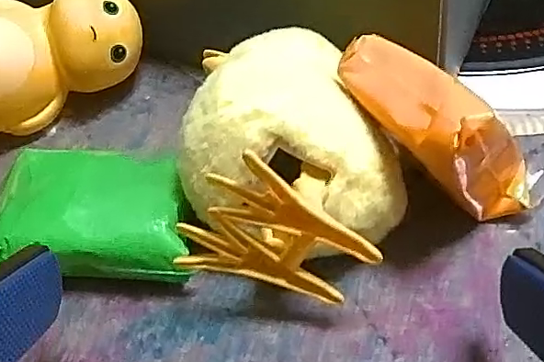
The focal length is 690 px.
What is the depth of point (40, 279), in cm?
12.0
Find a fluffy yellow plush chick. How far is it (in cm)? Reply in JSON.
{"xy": [289, 141], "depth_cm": 17.0}
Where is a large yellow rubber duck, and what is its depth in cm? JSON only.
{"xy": [23, 67], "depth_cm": 24.2}
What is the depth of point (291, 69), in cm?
18.4
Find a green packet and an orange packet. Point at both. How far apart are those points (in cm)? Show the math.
Green packet: at (87, 214), depth ≈ 18.7 cm
Orange packet: at (427, 131), depth ≈ 16.4 cm
Gap across the image ≈ 9.4 cm
Depth gap = 18.7 - 16.4 = 2.3 cm
Distance = √(gap across the image² + depth gap²) = √(9.4² + 2.3²) = 9.7 cm
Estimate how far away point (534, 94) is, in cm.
25.0
